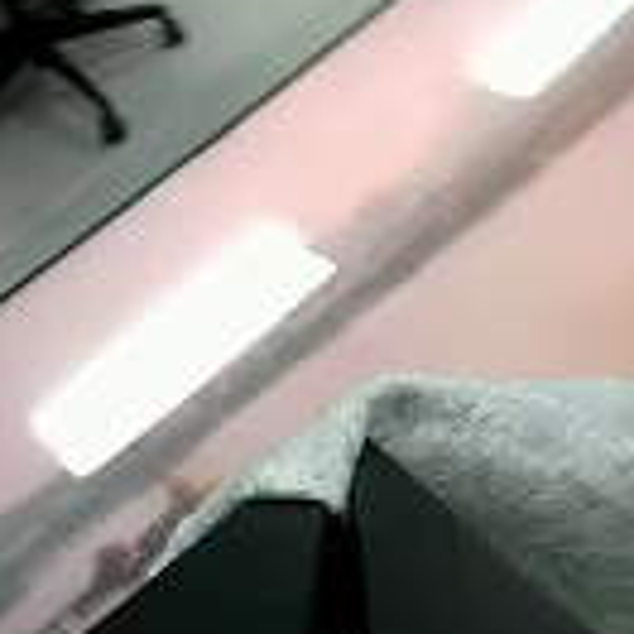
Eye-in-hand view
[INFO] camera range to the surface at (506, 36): 120.0 cm
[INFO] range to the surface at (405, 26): 125.0 cm
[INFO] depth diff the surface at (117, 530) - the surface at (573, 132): -19.0 cm
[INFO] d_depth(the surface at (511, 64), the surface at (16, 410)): 16.1 cm
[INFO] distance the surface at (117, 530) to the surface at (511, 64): 61.4 cm
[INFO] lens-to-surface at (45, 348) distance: 105.1 cm
